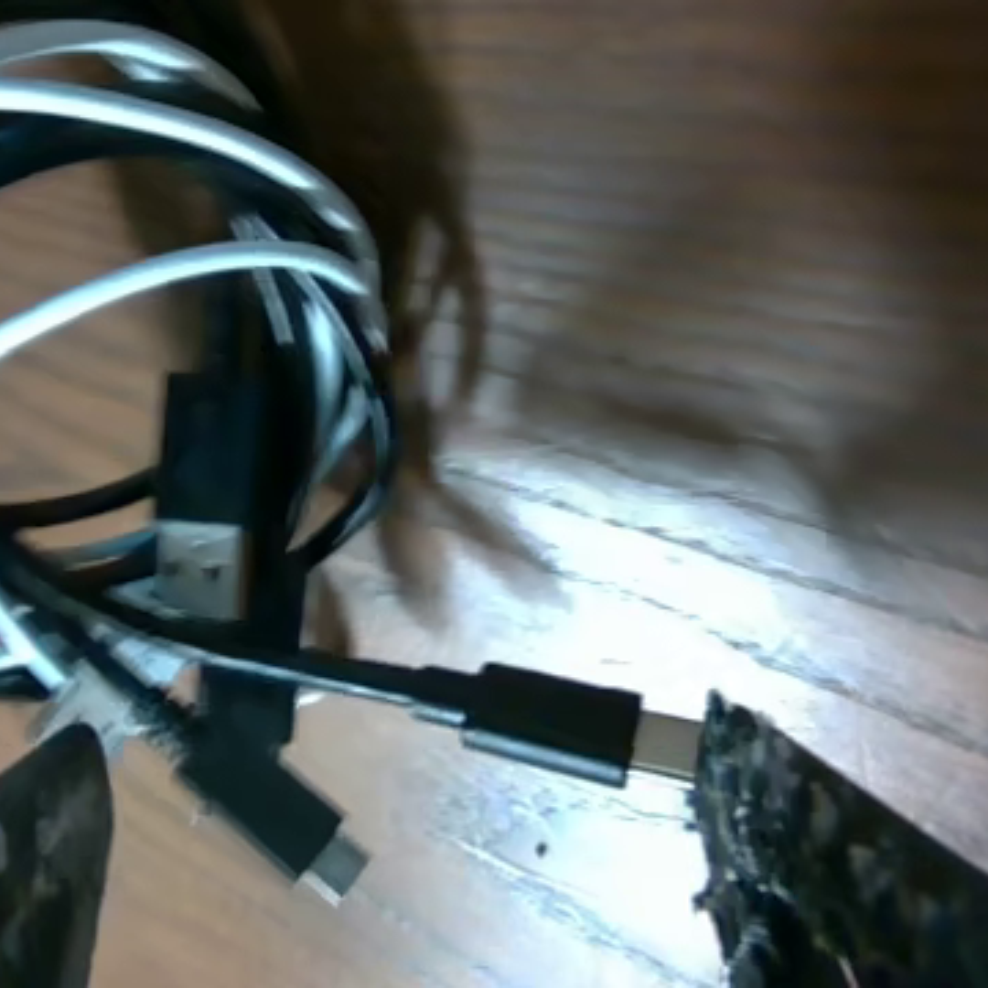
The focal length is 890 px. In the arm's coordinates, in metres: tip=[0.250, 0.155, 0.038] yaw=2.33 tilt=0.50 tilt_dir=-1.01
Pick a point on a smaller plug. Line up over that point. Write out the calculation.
Smaller plug: at (308, 832)
Going straight down, the gripper lands at: (536, 620)
Error right in the picture ~ -0.012 m
Error up in the picture ~ -0.010 m
Picture right, in the arm's axes = (cos(yaw), sin(yaw)) = (cos(2.33), sin(2.33)) = (-0.688, 0.725)
Picture up, in the arm's axes = (-sin(yaw), cos(yaw)) = (-0.725, -0.688)
Move = error right * picture right + error up * picture up = -0.012 * (-0.688, 0.725) + (-0.010) * (-0.725, -0.688) = (0.016, -0.002) m
Target = tip + move = (0.250, 0.155) + (0.016, -0.002) = (0.266, 0.153) m
Length of the move = sqrt(0.016**2 + (-0.002)**2) = 0.016 m
Lined up to begin with (within 0.02 m)? 0.016 < 0.02, so yes
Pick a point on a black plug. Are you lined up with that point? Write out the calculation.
Black plug: at (550, 725)
Going straight down, the gripper lands at: (536, 620)
Error right in the picture ~ 0.013 m
Error up in the picture ~ 0.007 m (as if seen from straight overhead; perspective puts the point's pixel below the landing spot)
Picture right, in the arm's axes = (cos(yaw), sin(yaw)) = (cos(2.33), sin(2.33)) = (-0.688, 0.725)
Picture up, in the arm's axes = (-sin(yaw), cos(yaw)) = (-0.725, -0.688)
Move = error right * picture right + error up * picture up = 0.013 * (-0.688, 0.725) + 0.007 * (-0.725, -0.688) = (-0.014, 0.005) m
Target = tip + move = (0.250, 0.155) + (-0.014, 0.005) = (0.236, 0.160) m
Length of the move = sqrt((-0.014)**2 + 0.005**2) = 0.015 m
Lined up (within 0.02 m)? 0.015 < 0.02, so yes
